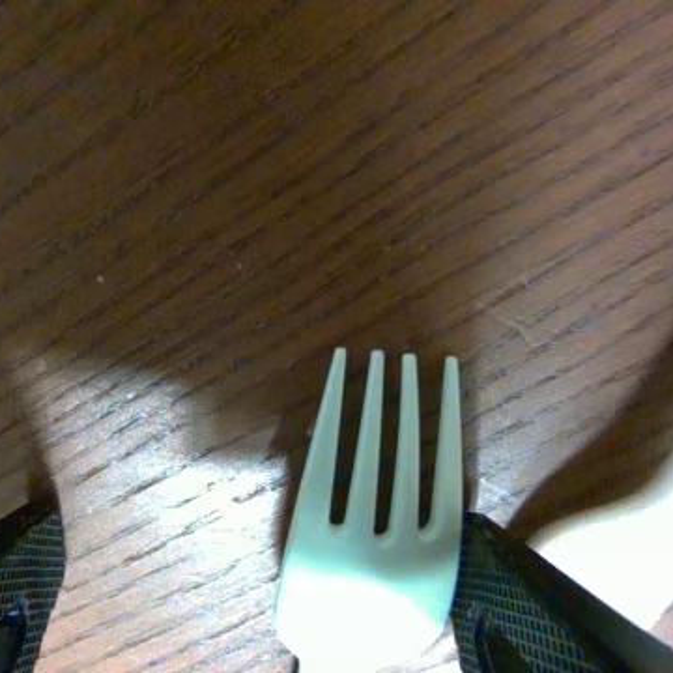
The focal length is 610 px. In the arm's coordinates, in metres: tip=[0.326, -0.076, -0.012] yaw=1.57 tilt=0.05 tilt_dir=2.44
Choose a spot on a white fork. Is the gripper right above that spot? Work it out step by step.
White fork: at (365, 589)
Spot straight below the gripper: (249, 546)
Gap right in the image ≈ 0.016 m
Gap up in the image ≈ 0.002 m
Image right, in the arm's axes = (cos(yaw), sin(yaw)) = (cos(1.57), sin(1.57)) = (0.001, 1.000)
Image up, in the arm's axes = (-sin(yaw), cos(yaw)) = (-1.000, 0.001)
Move = gap right × image right + gap up × image up = 0.016 × (0.001, 1.000) + 0.002 × (-1.000, 0.001) = (-0.002, 0.016) m
Goal = tip + move = (0.326, -0.076) + (-0.002, 0.016) = (0.324, -0.060) m
Length of the move = √((-0.002)² + 0.016²) = 0.016 m
Lined up (within 0.02 m)? 0.016 < 0.02, so yes
